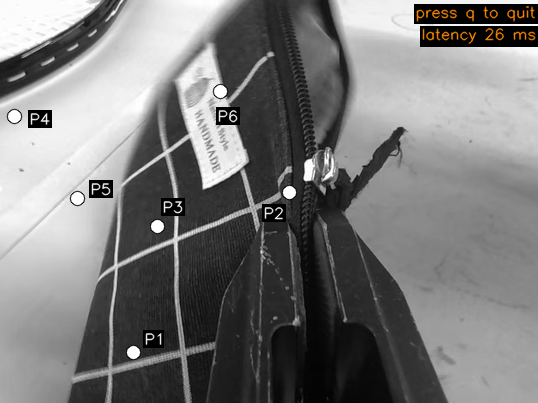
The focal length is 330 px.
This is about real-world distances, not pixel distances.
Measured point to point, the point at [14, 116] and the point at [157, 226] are 7.7 in apart.
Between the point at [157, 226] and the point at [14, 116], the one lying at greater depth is the point at [14, 116].
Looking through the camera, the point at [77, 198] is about 7.5 in away.
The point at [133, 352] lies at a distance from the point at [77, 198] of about 4.6 in.
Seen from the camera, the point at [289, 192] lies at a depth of 3.5 in.
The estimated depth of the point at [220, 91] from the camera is 5.4 in.
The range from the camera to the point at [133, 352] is 4.4 in.
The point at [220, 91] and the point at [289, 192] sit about 2.7 in from each other.
